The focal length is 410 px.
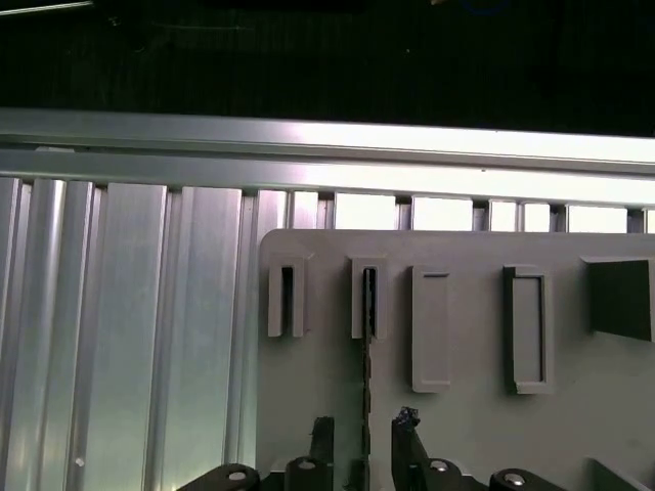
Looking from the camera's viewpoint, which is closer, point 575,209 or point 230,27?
point 575,209

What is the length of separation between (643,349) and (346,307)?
14.7 cm

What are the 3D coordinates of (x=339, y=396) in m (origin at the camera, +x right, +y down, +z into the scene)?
(0.006, 0.070, 0.196)

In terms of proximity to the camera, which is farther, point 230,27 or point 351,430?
point 230,27

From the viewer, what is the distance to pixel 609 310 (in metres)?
0.181

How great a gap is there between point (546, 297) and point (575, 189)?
0.062m

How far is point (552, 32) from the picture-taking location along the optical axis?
1.000 meters

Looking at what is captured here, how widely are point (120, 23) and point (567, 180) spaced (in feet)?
3.748

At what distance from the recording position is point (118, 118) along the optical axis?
0.677 feet

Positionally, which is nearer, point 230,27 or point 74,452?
point 74,452

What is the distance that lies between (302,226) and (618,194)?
0.535ft

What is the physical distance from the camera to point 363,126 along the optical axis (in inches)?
8.12

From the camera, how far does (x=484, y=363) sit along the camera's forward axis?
0.196 m

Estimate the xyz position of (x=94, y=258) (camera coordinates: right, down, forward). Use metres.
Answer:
(-0.118, 0.004, 0.205)

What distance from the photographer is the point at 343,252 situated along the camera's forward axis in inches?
7.82

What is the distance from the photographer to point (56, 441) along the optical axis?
20.1 centimetres

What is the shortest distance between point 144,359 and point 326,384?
0.092 metres

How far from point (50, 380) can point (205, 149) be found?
0.460ft

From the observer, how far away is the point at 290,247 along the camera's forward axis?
19.9 cm

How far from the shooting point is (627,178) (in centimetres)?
20.7

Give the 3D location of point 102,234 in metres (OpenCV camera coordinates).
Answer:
(-0.114, -0.008, 0.205)
